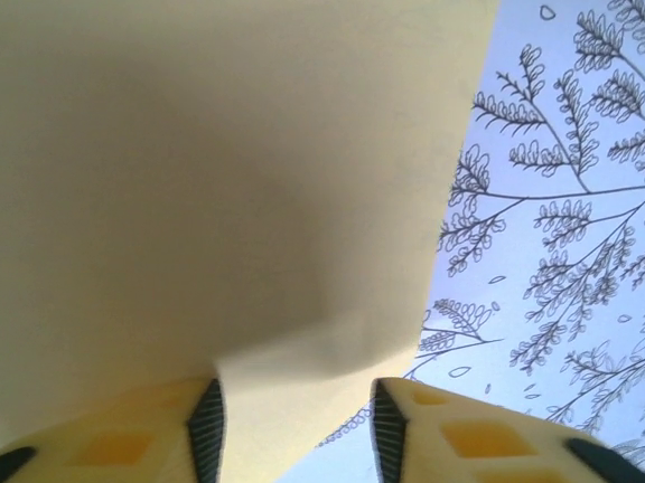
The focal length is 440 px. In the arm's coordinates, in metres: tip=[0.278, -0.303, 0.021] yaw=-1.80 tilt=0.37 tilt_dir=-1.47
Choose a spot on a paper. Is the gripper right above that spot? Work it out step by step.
Paper: at (193, 167)
Where the gripper would land: (289, 380)
Offset right in the picture: about -0.017 m
Offset up in the picture: about 0.050 m
Picture right, in the arm's axes = (cos(yaw), sin(yaw)) = (cos(-1.80), sin(-1.80)) = (-0.227, -0.974)
Picture up, in the arm's axes = (-sin(yaw), cos(yaw)) = (0.974, -0.227)
Move = offset right * picture right + offset up * picture up = -0.017 * (-0.227, -0.974) + 0.050 * (0.974, -0.227) = (0.053, 0.005) m
Target = tip + move = (0.278, -0.303) + (0.053, 0.005) = (0.331, -0.298) m
Length of the move = sqrt(0.053^2 + 0.005^2) = 0.053 m
Lined up (within 0.02 m)? 0.053 >= 0.02, so no
